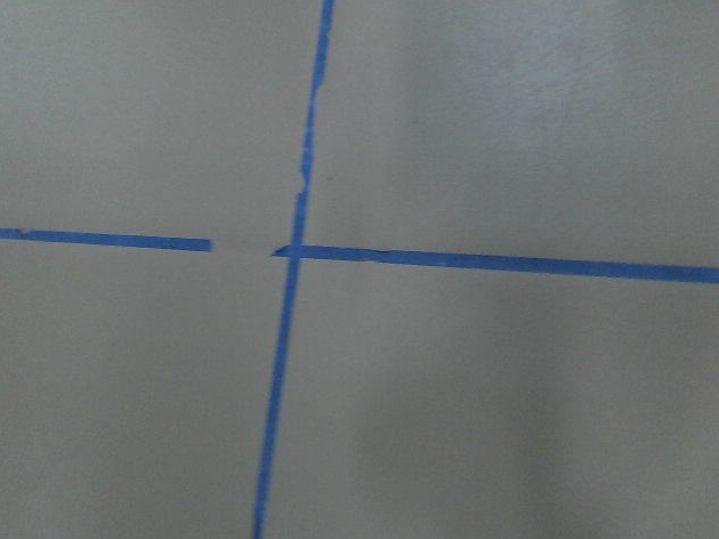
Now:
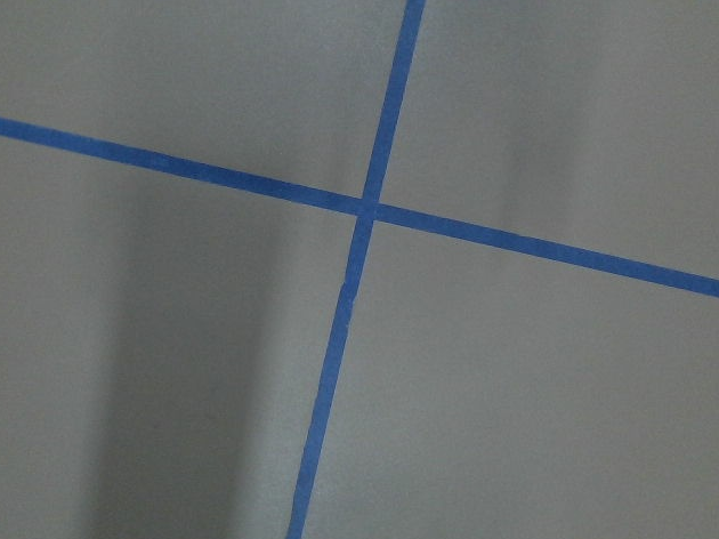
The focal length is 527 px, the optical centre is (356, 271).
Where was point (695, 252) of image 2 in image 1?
out of view
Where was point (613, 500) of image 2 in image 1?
out of view
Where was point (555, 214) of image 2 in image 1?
out of view
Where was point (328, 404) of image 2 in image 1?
out of view
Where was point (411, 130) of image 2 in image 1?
out of view
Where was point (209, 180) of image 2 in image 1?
out of view
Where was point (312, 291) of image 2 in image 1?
out of view
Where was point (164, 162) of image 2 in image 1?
[701, 276]
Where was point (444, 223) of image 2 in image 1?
out of view
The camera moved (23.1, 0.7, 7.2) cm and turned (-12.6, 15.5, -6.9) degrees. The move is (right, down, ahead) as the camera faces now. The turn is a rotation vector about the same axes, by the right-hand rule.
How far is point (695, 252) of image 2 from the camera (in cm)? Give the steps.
In image 1: out of view, so can't triangulate
Depth by eye ≈ 30.8 cm
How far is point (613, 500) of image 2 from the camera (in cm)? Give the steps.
In image 1: out of view, so can't triangulate
Depth by eye ≈ 32.0 cm
